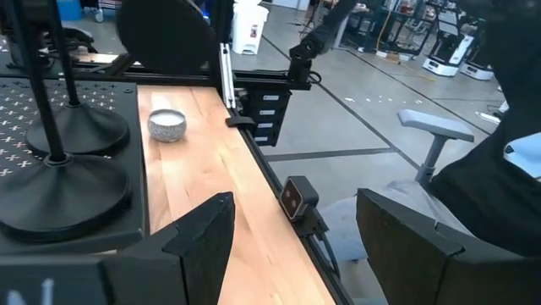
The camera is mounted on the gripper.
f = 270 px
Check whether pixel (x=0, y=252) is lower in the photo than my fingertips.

yes

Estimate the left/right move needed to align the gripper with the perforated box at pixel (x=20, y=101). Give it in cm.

left: 23.7

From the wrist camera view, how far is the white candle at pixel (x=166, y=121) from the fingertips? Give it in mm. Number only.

404

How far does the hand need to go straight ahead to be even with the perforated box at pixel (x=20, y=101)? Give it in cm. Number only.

14.7

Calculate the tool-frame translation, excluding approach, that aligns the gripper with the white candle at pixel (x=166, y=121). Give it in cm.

left: 19.1 and down: 4.9

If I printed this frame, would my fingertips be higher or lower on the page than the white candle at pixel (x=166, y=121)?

lower

